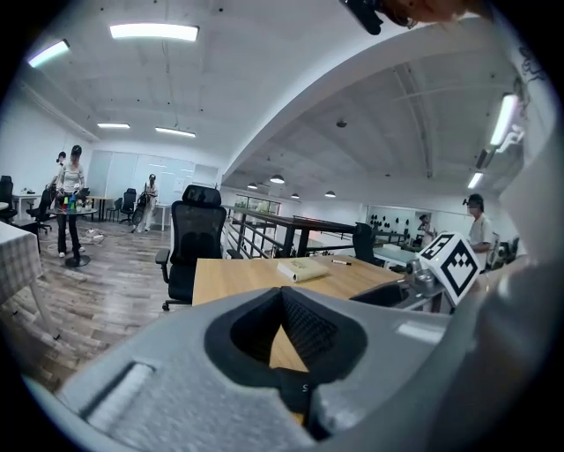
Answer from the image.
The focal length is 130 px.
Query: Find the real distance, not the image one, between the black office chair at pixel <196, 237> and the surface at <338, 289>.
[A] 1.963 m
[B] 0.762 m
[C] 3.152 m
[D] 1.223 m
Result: D
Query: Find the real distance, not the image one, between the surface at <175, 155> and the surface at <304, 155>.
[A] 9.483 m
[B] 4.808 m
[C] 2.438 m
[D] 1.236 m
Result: B
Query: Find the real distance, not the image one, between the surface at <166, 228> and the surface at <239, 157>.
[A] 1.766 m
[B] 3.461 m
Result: B
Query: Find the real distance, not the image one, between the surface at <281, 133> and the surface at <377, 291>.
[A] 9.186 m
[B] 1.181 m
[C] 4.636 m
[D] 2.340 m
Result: C
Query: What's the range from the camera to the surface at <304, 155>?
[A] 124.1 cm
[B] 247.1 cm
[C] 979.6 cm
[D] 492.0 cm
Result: D
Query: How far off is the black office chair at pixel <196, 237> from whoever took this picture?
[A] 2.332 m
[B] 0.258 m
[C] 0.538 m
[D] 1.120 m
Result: D
